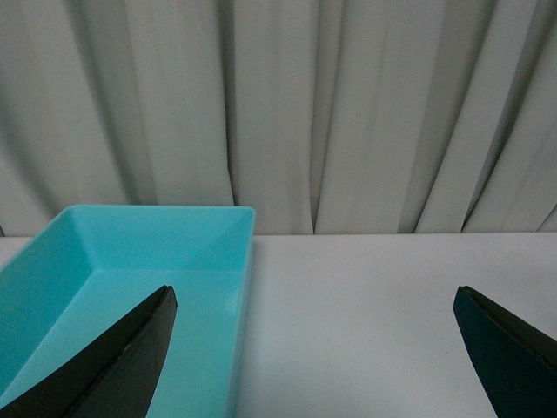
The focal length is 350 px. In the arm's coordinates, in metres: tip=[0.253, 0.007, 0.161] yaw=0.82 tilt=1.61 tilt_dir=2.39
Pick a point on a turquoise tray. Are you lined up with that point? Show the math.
Turquoise tray: at (131, 262)
Spot straight below the gripper: below the image
Offset right in the image ≈ -0.206 m
Offset up in the image ≈ 0.314 m
Image right, in the arm's axes = (cos(yaw), sin(yaw)) = (cos(0.82), sin(0.82)) = (0.682, 0.731)
Image up, in the arm's axes = (-sin(yaw), cos(yaw)) = (-0.731, 0.682)
Move = offset right × image right + offset up × image up = -0.206 × (0.682, 0.731) + 0.314 × (-0.731, 0.682) = (-0.370, 0.064) m
New position = tip + move = (0.253, 0.007) + (-0.370, 0.064) = (-0.117, 0.071) m
Distance to move = √((-0.370)² + 0.064²) = 0.375 m
Lined up (within 0.02 m)? 0.375 ≥ 0.02, so no
